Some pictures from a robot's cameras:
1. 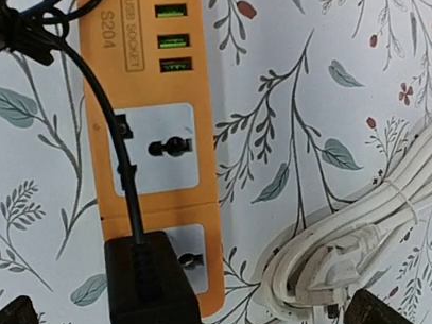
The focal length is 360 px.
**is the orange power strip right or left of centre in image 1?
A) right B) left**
B

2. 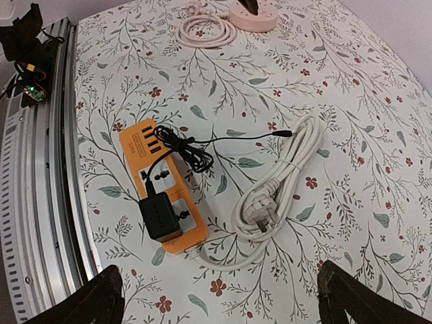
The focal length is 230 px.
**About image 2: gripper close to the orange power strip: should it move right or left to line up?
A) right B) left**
B

